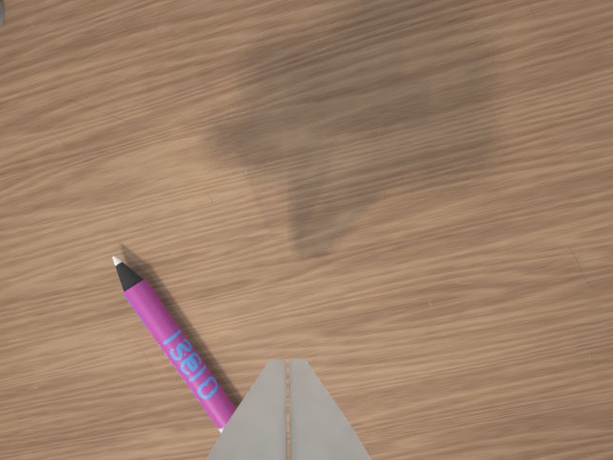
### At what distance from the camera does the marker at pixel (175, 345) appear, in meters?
Around 0.166 meters

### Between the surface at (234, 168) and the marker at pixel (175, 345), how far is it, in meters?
Around 0.096 meters

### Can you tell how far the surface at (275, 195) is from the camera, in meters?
Around 0.166 meters

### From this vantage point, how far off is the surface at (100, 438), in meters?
Around 0.188 meters

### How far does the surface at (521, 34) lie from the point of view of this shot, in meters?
Around 0.156 meters

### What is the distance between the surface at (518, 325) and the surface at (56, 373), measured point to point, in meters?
Around 0.256 meters

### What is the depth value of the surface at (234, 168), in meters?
Around 0.164 meters

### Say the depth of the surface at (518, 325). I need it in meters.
Around 0.177 meters

